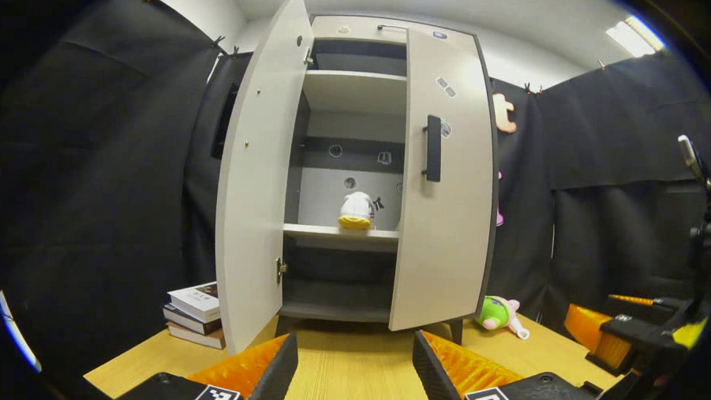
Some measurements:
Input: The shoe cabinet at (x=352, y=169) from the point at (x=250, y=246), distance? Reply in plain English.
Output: Close to 482 mm.
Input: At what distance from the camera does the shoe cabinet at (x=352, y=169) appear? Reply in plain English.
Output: Roughly 775 mm.
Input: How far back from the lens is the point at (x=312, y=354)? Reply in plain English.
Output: I'd estimate 449 mm.
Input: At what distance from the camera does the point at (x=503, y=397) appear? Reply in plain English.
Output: Estimated at 50 mm.
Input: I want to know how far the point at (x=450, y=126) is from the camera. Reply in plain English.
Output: Looks like 508 mm.
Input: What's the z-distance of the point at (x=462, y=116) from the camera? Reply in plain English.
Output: About 521 mm from the camera.
